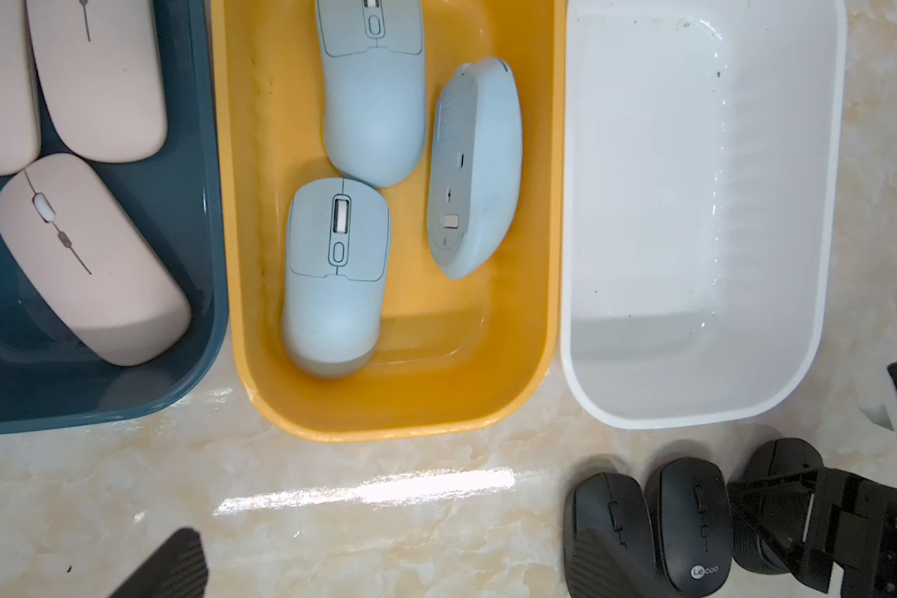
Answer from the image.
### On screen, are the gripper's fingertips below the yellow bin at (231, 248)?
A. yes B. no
A

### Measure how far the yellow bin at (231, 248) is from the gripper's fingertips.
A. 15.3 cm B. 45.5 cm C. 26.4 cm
A

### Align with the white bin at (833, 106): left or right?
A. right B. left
A

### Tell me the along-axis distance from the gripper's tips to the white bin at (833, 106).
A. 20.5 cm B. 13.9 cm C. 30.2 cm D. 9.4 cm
A

